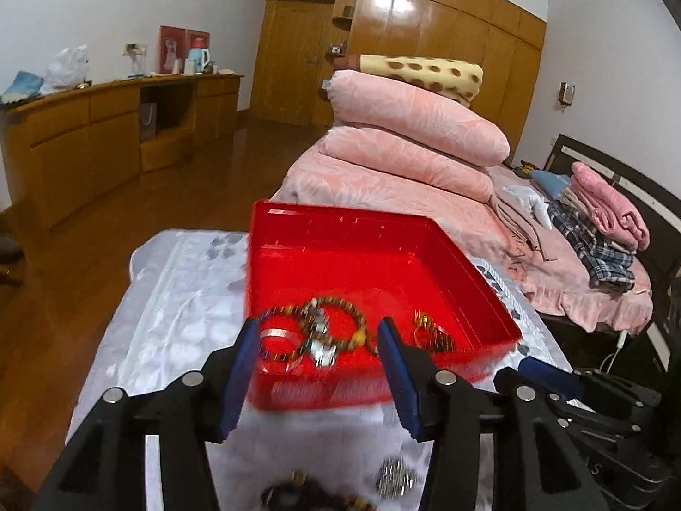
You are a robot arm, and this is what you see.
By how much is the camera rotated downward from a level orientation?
34 degrees
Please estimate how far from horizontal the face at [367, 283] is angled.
1 degree
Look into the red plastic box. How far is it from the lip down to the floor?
64 mm
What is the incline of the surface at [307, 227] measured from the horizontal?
87 degrees
